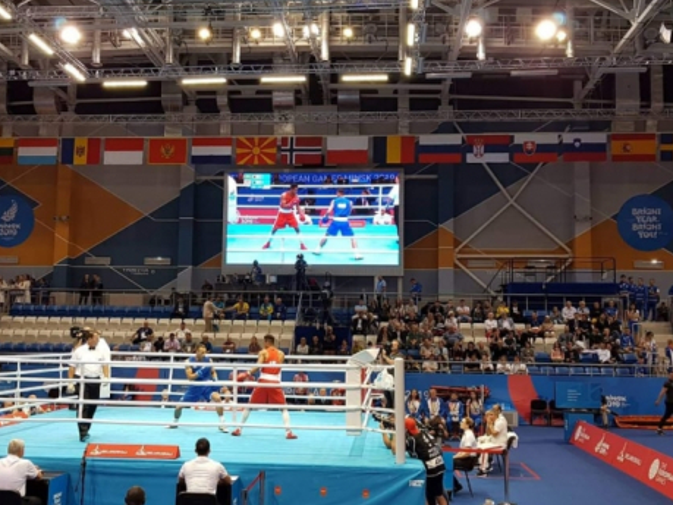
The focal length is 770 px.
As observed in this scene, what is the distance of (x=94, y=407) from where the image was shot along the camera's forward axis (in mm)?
10369

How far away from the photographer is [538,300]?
87.4 feet

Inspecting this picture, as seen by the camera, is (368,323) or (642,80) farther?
(642,80)

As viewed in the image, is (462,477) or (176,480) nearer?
(176,480)

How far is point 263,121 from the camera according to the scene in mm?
27381

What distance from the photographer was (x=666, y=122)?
95.9ft

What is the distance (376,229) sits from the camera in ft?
90.5

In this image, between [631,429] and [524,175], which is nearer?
[631,429]

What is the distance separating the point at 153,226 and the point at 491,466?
760 inches

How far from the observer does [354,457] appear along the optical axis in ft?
28.6

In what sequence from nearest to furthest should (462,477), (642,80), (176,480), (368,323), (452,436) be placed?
1. (176,480)
2. (462,477)
3. (452,436)
4. (368,323)
5. (642,80)

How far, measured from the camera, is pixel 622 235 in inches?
1139

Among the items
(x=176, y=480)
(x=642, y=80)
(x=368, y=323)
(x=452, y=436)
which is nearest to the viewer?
(x=176, y=480)

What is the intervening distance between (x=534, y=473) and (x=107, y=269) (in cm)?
2077

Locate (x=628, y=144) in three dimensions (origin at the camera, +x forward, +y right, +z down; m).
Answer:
(23.84, 8.97, -3.32)

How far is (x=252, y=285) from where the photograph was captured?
2688 centimetres

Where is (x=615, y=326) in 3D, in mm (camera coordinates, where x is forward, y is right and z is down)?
(24061, 8616, 2288)

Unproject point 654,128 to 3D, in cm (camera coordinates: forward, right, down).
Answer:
(2893, 1185, -462)

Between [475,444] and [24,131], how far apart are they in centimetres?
2411

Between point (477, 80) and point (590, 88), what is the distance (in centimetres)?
437

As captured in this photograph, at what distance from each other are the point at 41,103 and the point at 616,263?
22664 millimetres

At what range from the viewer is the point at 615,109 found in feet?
92.4

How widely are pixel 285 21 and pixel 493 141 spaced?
302 inches
